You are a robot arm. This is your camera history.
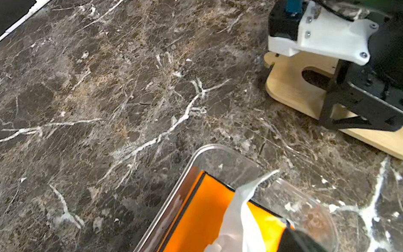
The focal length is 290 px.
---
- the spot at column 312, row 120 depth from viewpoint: 16.3 inches.
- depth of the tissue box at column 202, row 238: 10.3 inches.
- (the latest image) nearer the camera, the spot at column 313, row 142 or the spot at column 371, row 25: The spot at column 371, row 25.
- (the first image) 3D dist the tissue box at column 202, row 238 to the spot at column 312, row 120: 8.9 inches.
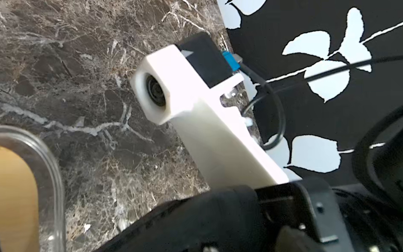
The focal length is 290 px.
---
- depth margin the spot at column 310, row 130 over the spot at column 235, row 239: 22.7 inches.
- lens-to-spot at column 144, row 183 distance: 12.2 inches.
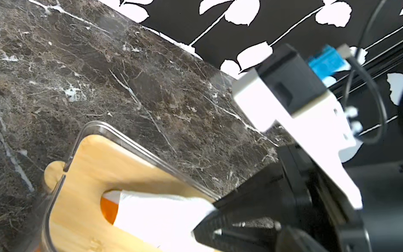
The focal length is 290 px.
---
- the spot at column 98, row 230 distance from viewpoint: 8.8 inches.
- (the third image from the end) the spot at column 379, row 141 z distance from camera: 15.0 inches.
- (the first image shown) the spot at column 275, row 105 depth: 16.6 inches.
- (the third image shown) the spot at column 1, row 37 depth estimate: 12.9 inches.
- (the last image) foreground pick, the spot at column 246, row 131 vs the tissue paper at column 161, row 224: The tissue paper at column 161, row 224.
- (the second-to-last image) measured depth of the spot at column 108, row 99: 11.5 inches.
